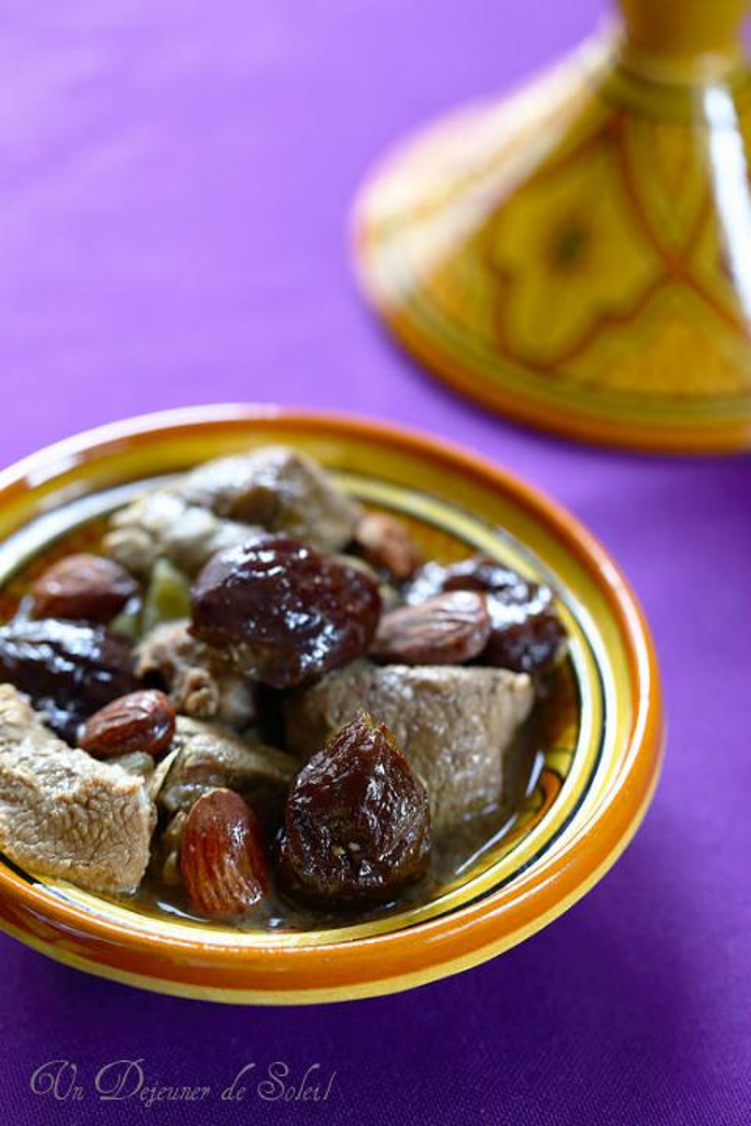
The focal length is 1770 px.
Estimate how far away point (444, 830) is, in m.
0.332
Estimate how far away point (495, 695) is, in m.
0.340
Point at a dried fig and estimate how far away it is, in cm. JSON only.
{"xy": [355, 823], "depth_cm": 30.6}
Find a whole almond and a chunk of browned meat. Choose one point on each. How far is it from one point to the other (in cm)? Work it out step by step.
Whole almond: pixel (224, 856), depth: about 30.7 cm
Chunk of browned meat: pixel (427, 725), depth: about 33.5 cm
Gap in the image plane: about 4.1 cm
Depth gap = 33.5 - 30.7 = 2.8 cm
Straight-line distance = sqrt(gap in the image plane^2 + depth gap^2) = sqrt(4.1^2 + 2.8^2) = 5.0 cm
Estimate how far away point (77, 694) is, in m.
0.336
